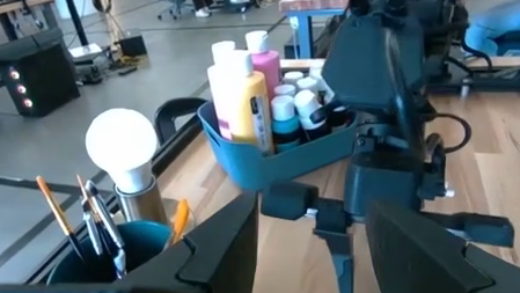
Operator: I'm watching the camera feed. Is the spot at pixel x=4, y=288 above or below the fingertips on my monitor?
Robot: Below.
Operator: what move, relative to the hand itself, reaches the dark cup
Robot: Left: 4 in, down: 4 in, forward: 5 in.
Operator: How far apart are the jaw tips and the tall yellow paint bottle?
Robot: 12 in.
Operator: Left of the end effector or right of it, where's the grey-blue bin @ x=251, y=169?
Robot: Left.
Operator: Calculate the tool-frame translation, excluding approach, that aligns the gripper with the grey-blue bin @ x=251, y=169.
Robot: Left: 2 in, down: 4 in.
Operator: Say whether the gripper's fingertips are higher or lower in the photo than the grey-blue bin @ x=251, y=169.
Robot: Lower.
